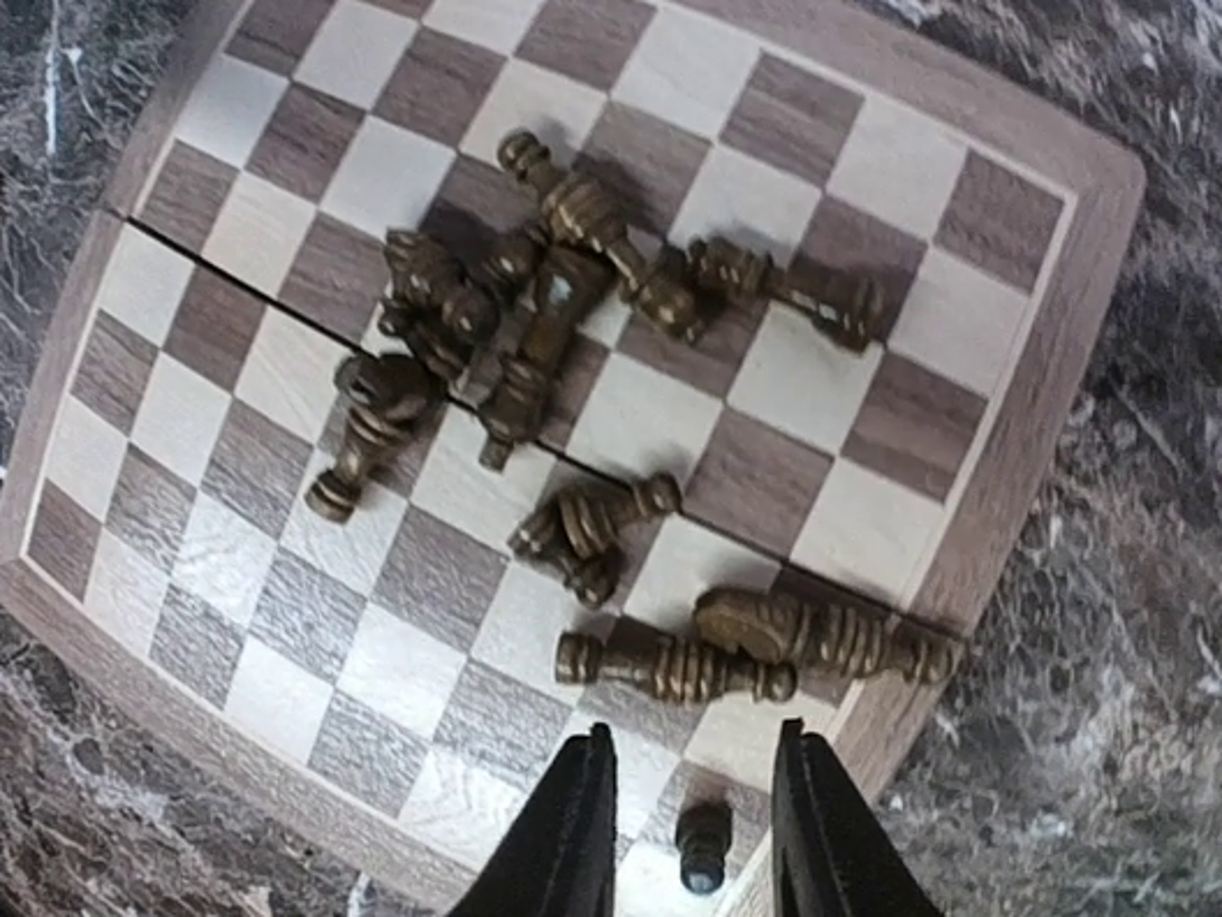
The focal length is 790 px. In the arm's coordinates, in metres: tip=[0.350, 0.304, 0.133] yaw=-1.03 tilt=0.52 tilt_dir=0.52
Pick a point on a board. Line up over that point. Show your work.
Board: pixel (413, 10)
Going straight down, the gripper lands at: (688, 610)
Gap right in the picture ≈ -0.078 m
Gap up in the picture ≈ 0.162 m
Picture right, in the arm's axes = (cos(yaw), sin(yaw)) = (cos(-1.03), sin(-1.03)) = (0.515, -0.857)
Picture up, in the arm's axes = (-sin(yaw), cos(yaw)) = (0.857, 0.515)
Move = gap right · picture right + gap up · picture up = -0.078 · (0.515, -0.857) + 0.162 · (0.857, 0.515) = (0.099, 0.150) m
Goal = tip + move = (0.350, 0.304) + (0.099, 0.150) = (0.449, 0.454) m
Distance to move = √(0.099² + 0.150²) = 0.180 m
Lined up to begin with (within 0.02 m)? 0.180 ≥ 0.02, so no
